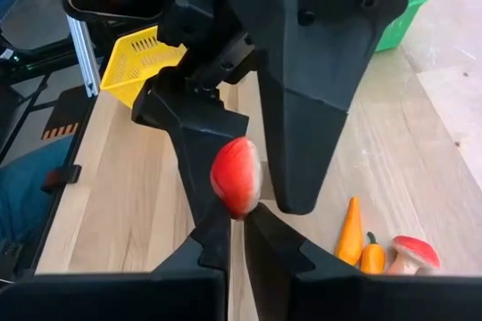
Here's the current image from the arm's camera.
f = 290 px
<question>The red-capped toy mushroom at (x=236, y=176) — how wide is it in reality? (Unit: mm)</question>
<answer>17 millimetres</answer>
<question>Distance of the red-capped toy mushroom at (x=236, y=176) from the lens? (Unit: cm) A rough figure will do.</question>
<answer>9 centimetres</answer>
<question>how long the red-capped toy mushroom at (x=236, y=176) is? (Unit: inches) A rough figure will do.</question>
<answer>1 inch</answer>
